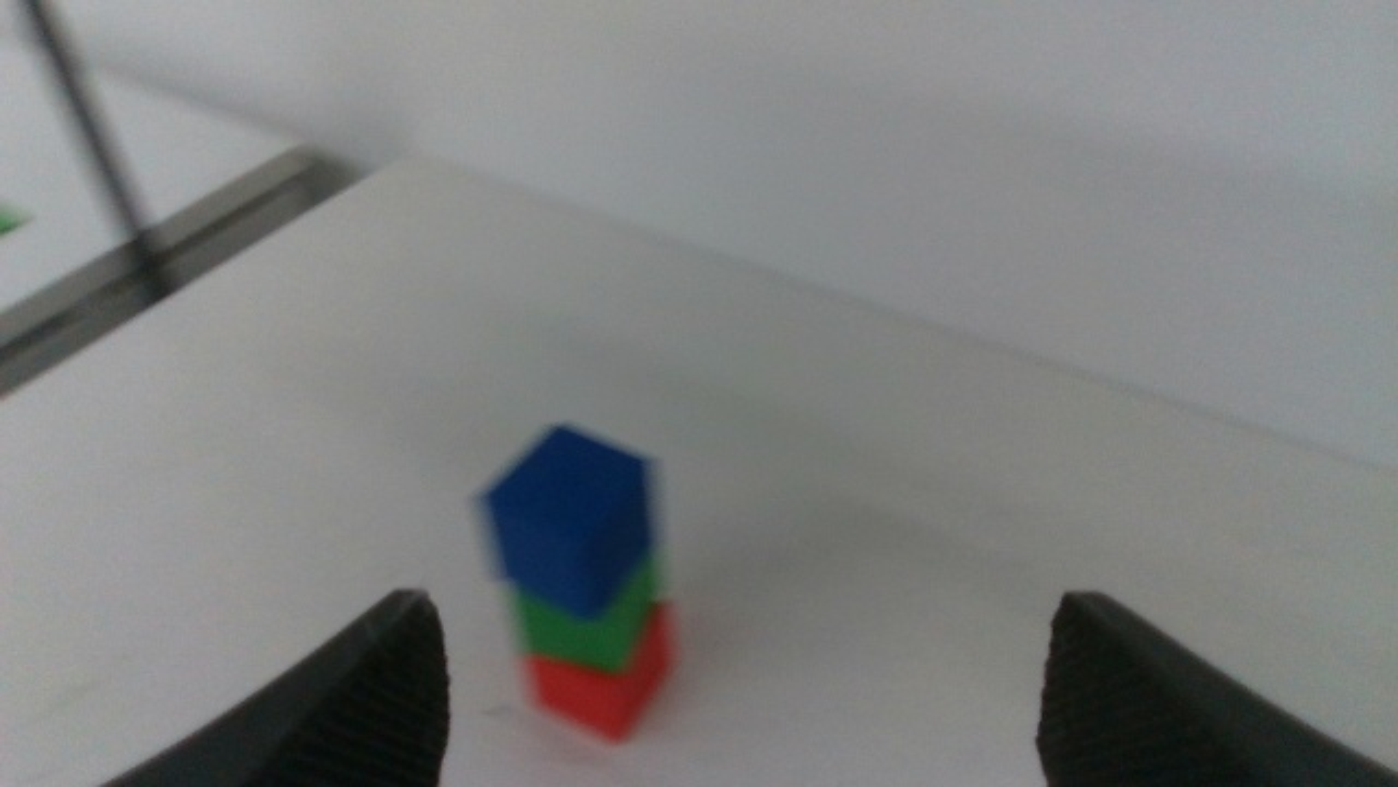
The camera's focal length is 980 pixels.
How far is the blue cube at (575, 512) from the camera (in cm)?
40.8
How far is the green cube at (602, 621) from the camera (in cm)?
44.0
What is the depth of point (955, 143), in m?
0.599
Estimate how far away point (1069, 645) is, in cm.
11.2
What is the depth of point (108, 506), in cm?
60.2
